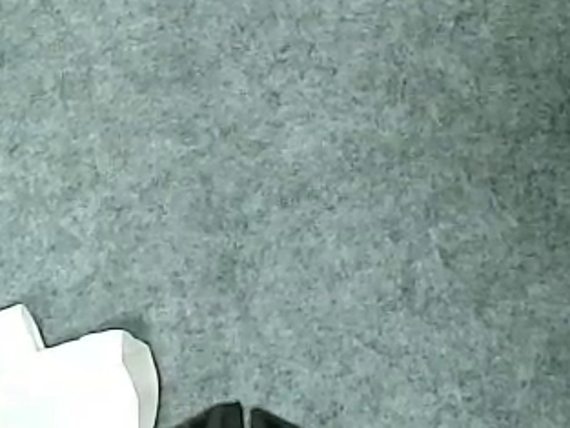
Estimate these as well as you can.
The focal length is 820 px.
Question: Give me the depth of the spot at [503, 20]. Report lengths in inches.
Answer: 11.6 inches

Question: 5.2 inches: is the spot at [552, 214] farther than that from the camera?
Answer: yep

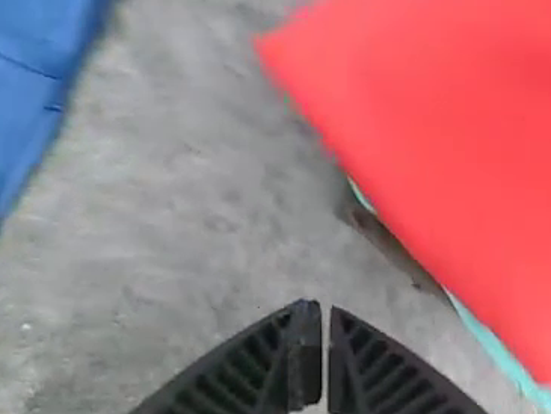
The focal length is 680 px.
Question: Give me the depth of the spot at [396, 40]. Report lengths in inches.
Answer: 8.0 inches

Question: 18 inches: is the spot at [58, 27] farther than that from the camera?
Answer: nope

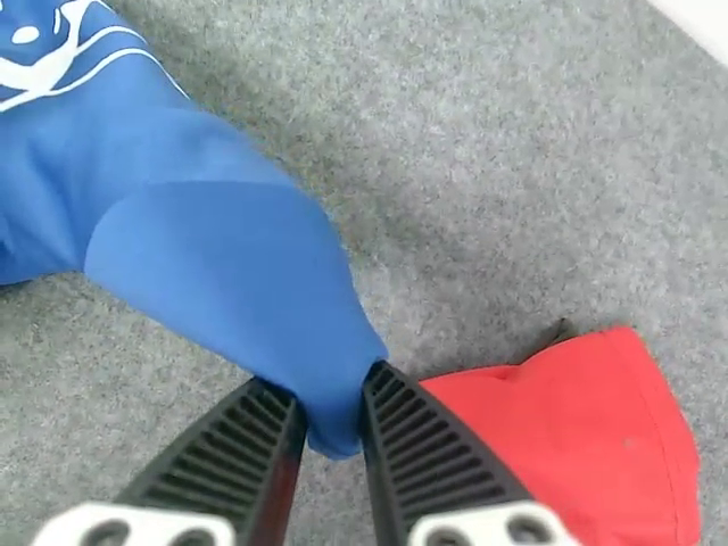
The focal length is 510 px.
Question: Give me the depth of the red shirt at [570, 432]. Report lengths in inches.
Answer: 11.6 inches

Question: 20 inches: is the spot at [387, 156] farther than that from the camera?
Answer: nope

